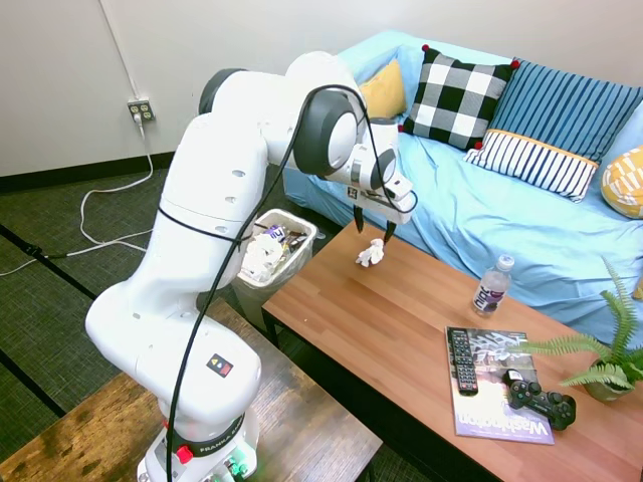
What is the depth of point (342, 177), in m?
0.866
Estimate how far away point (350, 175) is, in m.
0.852
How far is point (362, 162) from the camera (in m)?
0.831
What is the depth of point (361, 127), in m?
0.628
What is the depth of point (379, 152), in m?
0.833
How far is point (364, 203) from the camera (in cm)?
104.4
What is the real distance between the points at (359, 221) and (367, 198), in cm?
10.0
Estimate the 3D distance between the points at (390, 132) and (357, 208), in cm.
27.2
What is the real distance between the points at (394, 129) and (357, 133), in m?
0.274
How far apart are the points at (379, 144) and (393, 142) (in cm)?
5.6
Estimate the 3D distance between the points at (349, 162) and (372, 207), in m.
0.218
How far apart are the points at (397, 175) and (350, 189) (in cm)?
14.3
